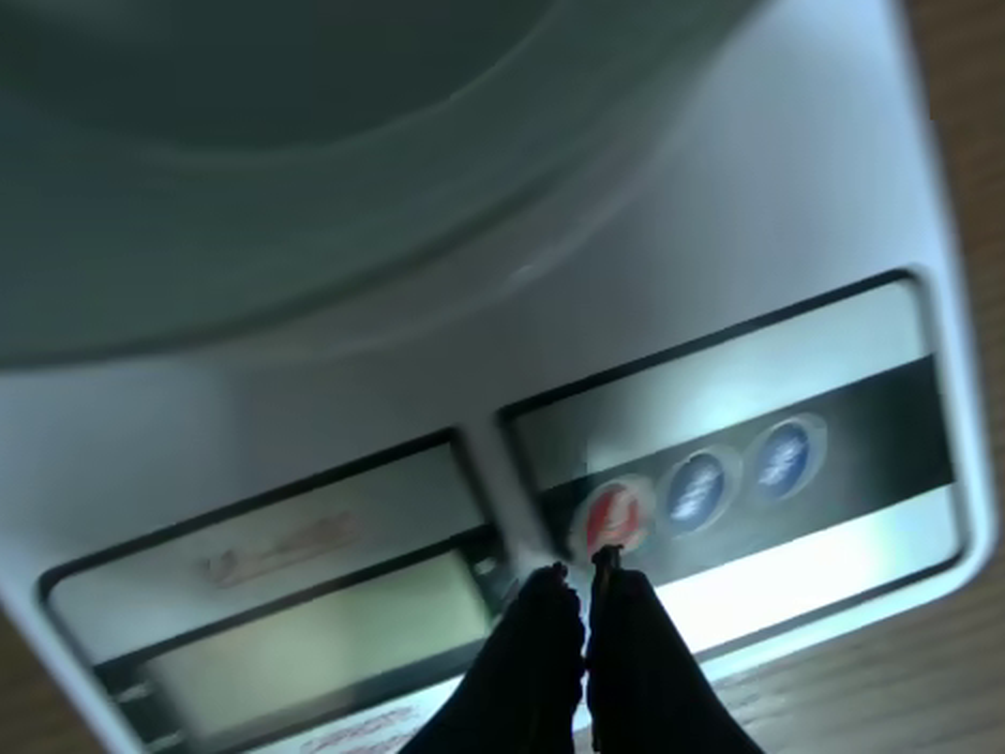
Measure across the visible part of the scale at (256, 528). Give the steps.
Real span ≈ 15.3 cm
Edge pixels: (39, 656), (954, 252)
Span in pixels = √((954 - 39)² + (656 - 252)²) = 1000 px
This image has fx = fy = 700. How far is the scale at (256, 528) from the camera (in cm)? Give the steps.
Depth = focal length × real span / span in pixels = 700 × 15.3 / 1000 = 10.7 cm
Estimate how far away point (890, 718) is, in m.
0.143
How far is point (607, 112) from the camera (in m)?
0.088
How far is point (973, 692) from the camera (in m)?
0.144
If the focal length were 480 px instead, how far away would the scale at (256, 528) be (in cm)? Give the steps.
Depth = focal length × real span / span in pixels = 480 × 15.3 / 1000 = 7.3 cm
